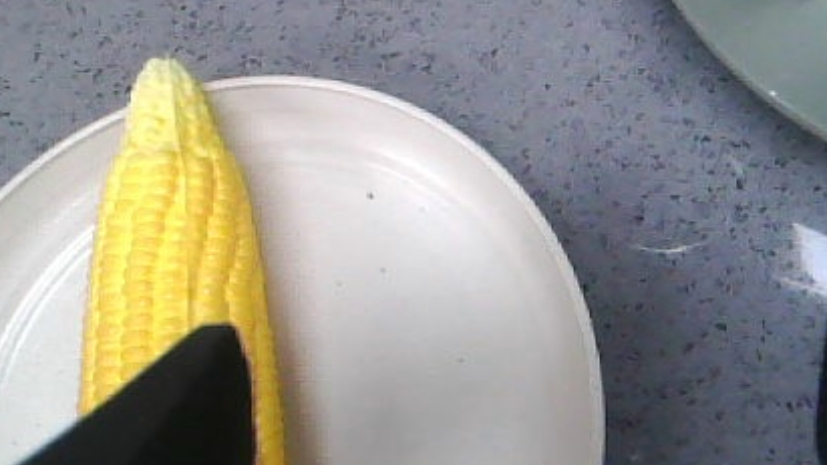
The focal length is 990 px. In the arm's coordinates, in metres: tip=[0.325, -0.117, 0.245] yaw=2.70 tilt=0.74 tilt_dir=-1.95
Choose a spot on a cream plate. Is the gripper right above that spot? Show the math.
Cream plate: at (439, 353)
Where the gripper would land: (560, 447)
Error right in the image ≈ -0.036 m
Error up in the image ≈ 0.026 m
Image right, in the arm's axes = (cos(yaw), sin(yaw)) = (cos(2.70), sin(2.70)) = (-0.904, 0.427)
Image up, in the arm's axes = (-sin(yaw), cos(yaw)) = (-0.427, -0.904)
Move = error right × image right + error up × image up = -0.036 × (-0.904, 0.427) + 0.026 × (-0.427, -0.904) = (0.021, -0.039) m
New position = tip + move = (0.325, -0.117) + (0.021, -0.039) = (0.346, -0.156) m
Distance to move = √(0.021² + (-0.039)²) = 0.044 m
Lined up (within 0.02 m)? 0.044 ≥ 0.02, so no
